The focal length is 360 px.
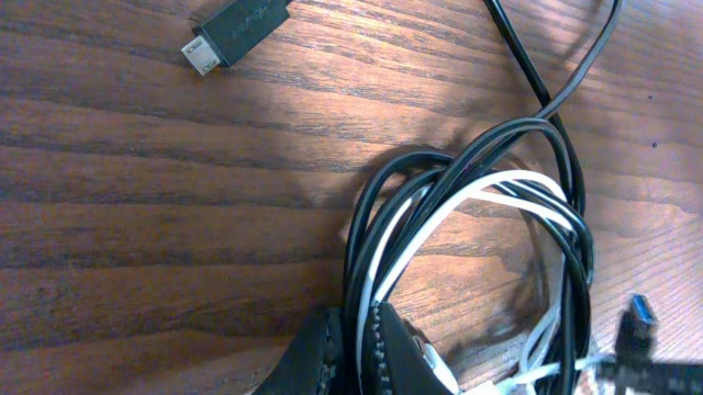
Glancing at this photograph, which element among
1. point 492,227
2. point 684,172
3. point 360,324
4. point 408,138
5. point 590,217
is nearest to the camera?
point 360,324

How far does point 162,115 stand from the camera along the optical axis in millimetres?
81

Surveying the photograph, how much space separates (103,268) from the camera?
0.244 feet

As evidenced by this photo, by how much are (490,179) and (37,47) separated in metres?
0.12

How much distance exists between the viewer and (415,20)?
11.9 centimetres

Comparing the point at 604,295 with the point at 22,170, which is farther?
the point at 604,295

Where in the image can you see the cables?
[441,209]

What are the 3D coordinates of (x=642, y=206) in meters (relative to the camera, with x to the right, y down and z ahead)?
(0.167, 0.005, 0.205)

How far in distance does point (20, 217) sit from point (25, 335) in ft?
0.07

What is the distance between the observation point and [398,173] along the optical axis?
0.11 m

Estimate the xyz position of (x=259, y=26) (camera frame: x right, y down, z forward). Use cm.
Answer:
(-2.4, -4.4, 9.1)

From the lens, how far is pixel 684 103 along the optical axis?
241mm

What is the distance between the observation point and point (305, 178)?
9.8 cm

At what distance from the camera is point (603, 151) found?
18.3 cm

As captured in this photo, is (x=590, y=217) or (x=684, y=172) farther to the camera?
(x=684, y=172)

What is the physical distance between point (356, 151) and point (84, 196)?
2.65 inches

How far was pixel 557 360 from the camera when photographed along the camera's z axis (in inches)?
5.00

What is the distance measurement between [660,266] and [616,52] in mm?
132
